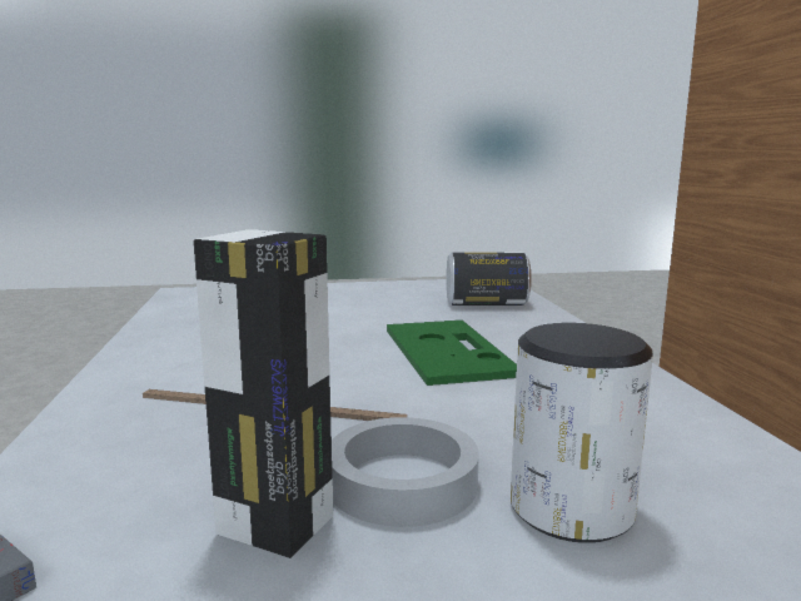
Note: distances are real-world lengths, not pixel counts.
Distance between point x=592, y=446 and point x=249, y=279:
19.9 centimeters
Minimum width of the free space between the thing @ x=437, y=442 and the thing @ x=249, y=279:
0.8 centimeters
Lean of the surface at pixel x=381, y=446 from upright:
0 deg
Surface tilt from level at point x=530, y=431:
90 deg
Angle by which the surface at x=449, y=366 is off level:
0 deg
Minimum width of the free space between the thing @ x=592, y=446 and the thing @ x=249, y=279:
10.8 centimeters
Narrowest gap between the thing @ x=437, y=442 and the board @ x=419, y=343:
12.5 centimeters
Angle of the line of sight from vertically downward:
76 deg
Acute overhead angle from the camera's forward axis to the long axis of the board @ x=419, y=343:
13 deg
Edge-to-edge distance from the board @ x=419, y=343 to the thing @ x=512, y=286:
7.9 centimeters
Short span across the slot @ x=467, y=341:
1.7 centimeters
